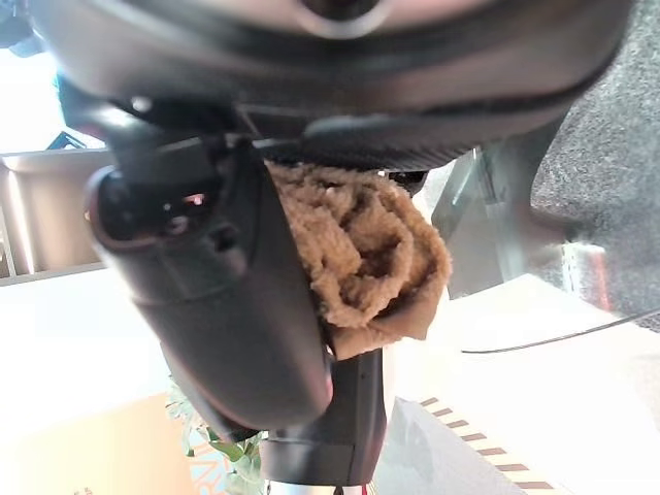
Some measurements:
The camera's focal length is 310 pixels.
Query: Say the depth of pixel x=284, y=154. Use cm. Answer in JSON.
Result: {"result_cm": 6.7}
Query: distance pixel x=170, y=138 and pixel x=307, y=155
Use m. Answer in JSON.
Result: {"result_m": 0.027}
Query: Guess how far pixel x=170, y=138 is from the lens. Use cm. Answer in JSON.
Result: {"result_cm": 5.5}
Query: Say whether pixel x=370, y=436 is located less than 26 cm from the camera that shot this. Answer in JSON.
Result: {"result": true}
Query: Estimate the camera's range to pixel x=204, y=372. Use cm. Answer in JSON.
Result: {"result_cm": 7.2}
